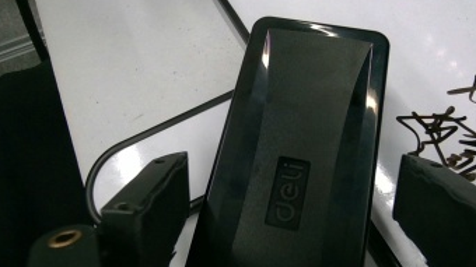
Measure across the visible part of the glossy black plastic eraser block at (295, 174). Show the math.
Actual size ≈ 4.7 cm
Endpoints: (214, 165), (371, 184)
Size in pixels = √((371 − 214)² + (184 − 165)²) = 158 px
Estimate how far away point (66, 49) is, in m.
0.162
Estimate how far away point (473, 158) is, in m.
0.120
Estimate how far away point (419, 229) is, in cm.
7.7
